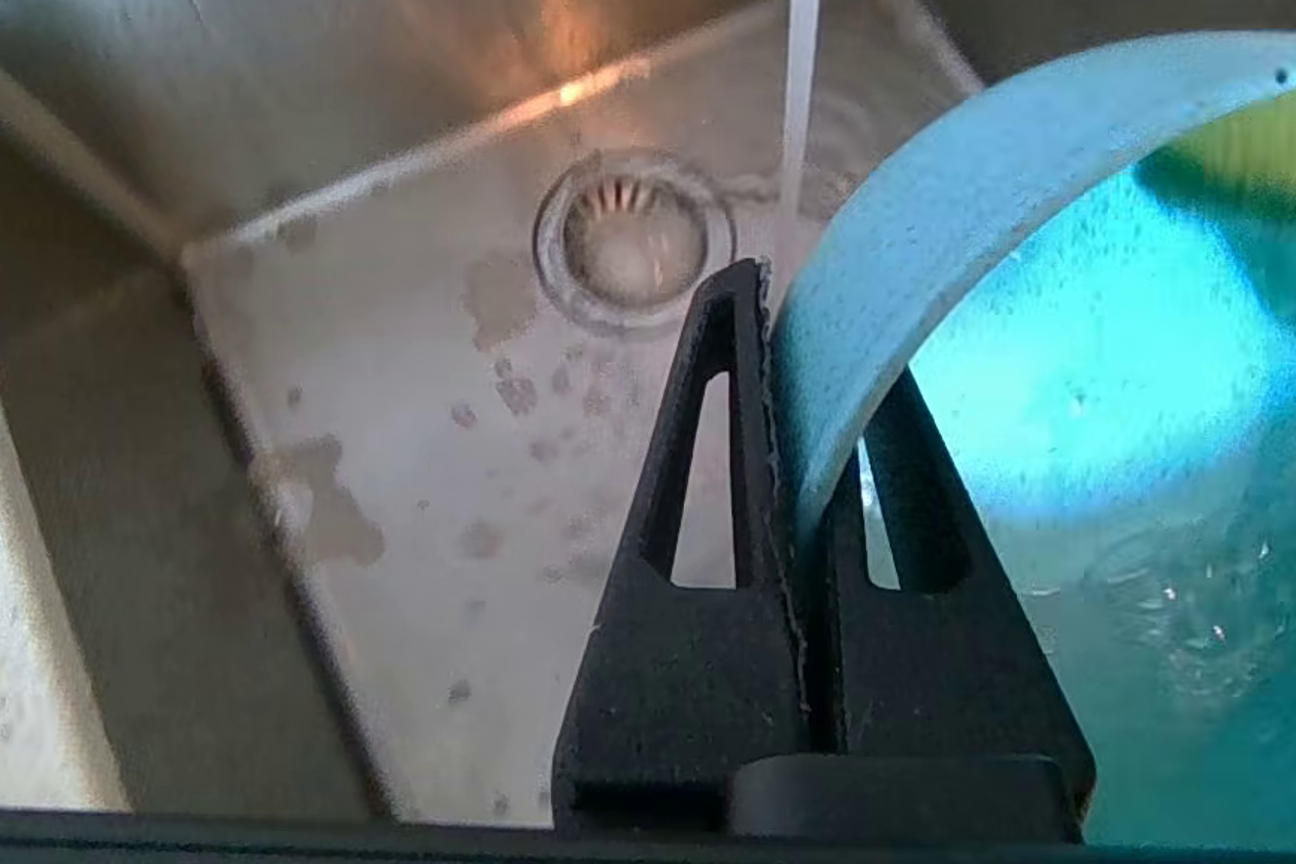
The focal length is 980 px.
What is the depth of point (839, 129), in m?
0.591
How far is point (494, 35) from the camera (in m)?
0.513
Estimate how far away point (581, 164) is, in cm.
57.7
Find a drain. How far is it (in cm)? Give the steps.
Location: (635, 235)
Opposite edges: (562, 311), (690, 167)
Size in the image = √((690 − 562)² + (311 − 167)²) = 193 px
Real size ≈ 11.7 cm
Depth = focal length × real size ÷ size in the image = 980 × 11.7 ÷ 193 = 59.4 cm
